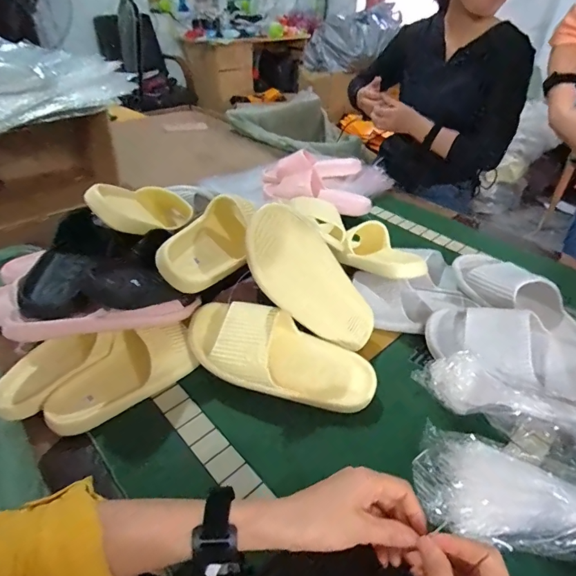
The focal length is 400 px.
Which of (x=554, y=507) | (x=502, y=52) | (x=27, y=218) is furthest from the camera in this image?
(x=502, y=52)

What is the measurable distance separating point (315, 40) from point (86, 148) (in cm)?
192.8

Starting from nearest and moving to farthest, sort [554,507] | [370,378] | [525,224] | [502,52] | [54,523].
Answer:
[54,523] < [554,507] < [370,378] < [502,52] < [525,224]

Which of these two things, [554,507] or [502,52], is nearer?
[554,507]

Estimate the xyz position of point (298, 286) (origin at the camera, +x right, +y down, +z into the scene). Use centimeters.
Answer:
(1.5, -0.2, 54.7)

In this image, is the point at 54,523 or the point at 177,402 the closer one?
the point at 54,523

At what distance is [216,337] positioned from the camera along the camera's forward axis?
0.55m

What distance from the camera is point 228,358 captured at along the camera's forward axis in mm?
527

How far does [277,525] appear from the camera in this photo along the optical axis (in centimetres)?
33.0

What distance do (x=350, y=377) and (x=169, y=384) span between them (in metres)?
0.25

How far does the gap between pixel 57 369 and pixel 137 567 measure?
322mm

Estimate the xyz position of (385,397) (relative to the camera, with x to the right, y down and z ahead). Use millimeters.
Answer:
(136, 153, 558)

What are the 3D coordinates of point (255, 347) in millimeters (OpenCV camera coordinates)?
(-43, 77, 521)

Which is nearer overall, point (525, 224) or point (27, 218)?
point (27, 218)

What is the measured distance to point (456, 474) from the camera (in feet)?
1.46

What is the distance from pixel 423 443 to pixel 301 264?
26.7cm

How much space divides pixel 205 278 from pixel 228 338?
88 mm

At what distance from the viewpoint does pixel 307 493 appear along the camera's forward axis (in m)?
0.35

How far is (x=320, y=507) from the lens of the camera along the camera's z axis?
1.111 feet

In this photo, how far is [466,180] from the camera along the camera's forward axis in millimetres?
1184

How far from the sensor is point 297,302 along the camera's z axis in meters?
0.56

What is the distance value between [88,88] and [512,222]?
2369 mm

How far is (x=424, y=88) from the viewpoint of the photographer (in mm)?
1138
